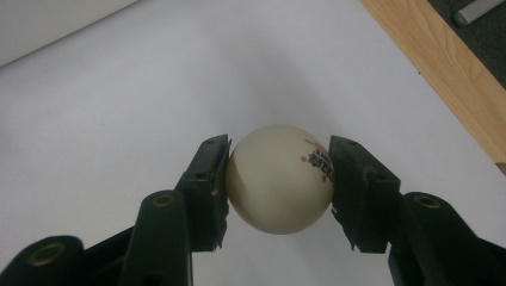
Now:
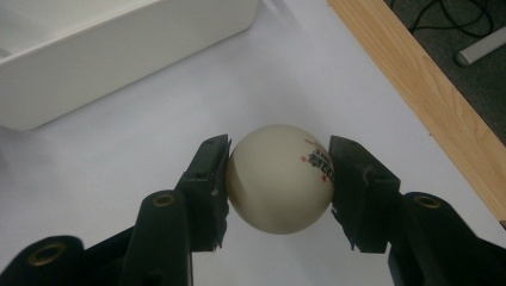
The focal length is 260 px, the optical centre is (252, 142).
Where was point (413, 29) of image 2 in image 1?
out of view
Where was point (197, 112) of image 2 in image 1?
[161, 58]
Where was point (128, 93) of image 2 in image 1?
[83, 40]
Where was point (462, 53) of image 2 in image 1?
[461, 12]
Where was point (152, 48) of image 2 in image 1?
out of view
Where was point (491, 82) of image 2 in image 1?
[490, 42]
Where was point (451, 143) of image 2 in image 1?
[443, 84]
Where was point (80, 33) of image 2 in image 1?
out of view
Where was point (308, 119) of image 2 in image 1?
[285, 62]
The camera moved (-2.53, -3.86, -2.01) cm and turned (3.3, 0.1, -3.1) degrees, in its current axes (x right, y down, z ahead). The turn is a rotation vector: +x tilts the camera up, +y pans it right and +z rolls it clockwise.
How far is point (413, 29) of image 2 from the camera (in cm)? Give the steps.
In image 1: out of view, so can't triangulate
Estimated depth ≈ 112.6 cm
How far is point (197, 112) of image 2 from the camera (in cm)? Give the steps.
In image 1: (161, 58)
Lens distortion: small
With the camera's turn undone = (161, 58) rotated by (-3.3, -0.1, 3.1) degrees = (166, 70)
Disparity in y = 70 - 112 = -42 px
Pixels from centre = 70 - 142 = -72 px
Depth = (focal length × move down - pixels from centre × move ahead) / disparity = (260 × (-3.86) - (-72) × (-2.01)) / (-42) = (-1003.6 - 144.72) / (-42) = -1148.32 / (-42) = 27.3 cm
